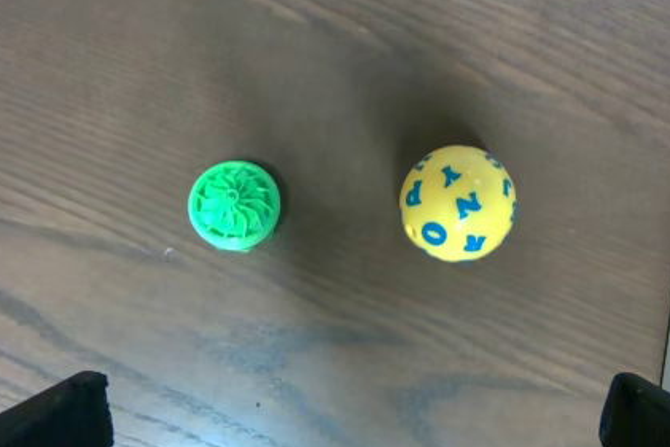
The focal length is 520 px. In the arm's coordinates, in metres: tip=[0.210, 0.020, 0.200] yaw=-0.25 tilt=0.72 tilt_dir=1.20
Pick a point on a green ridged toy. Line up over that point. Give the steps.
Green ridged toy: at (233, 206)
Where the gripper would land: (310, 367)
Error right in the picture ≈ -0.046 m
Error up in the picture ≈ 0.087 m
Picture right, in the arm's axes = (cos(yaw), sin(yaw)) = (cos(-0.25), sin(-0.25)) = (0.969, -0.247)
Picture up, in the arm's axes = (-sin(yaw), cos(yaw)) = (0.247, 0.969)
Move = error right × picture right + error up × picture up = -0.046 × (0.969, -0.247) + 0.087 × (0.247, 0.969) = (-0.023, 0.096) m
New position = tip + move = (0.210, 0.020) + (-0.023, 0.096) = (0.187, 0.116) m
Length of the move = √((-0.023)² + 0.096²) = 0.099 m
Lined up before the move (within 0.02 m)? 0.099 ≥ 0.02, so no
